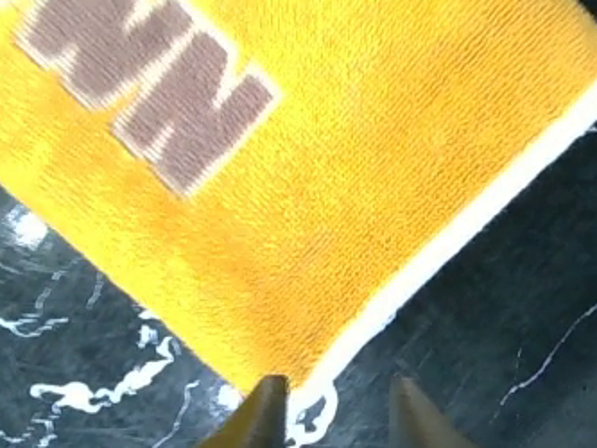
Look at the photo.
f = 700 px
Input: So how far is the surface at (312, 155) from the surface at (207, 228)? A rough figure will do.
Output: Approx. 0.03 metres
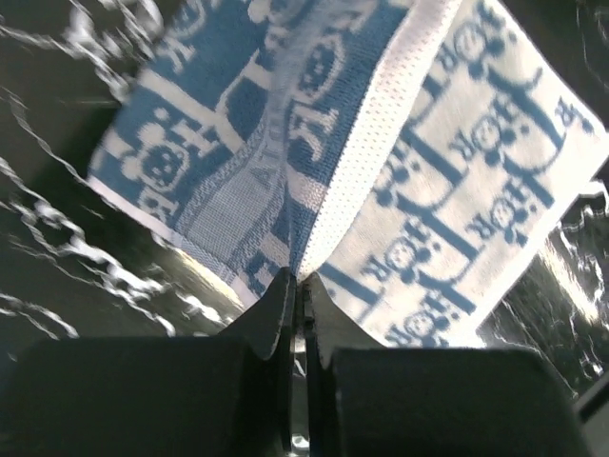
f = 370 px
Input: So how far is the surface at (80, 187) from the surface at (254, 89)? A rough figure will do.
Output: Approx. 0.13 metres
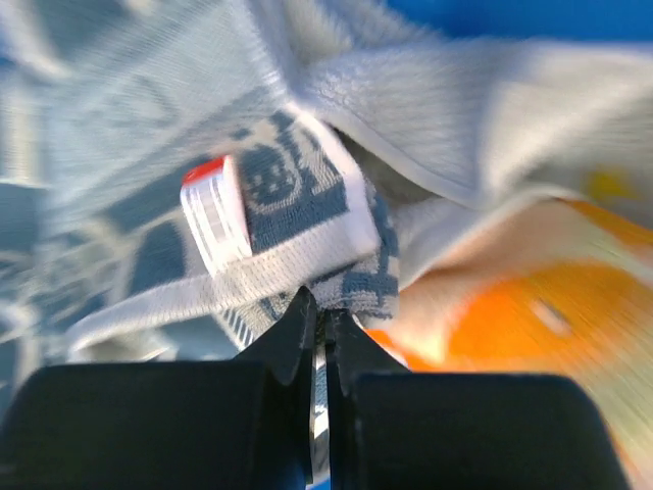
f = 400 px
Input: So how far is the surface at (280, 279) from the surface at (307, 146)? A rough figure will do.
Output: Approx. 0.05 metres
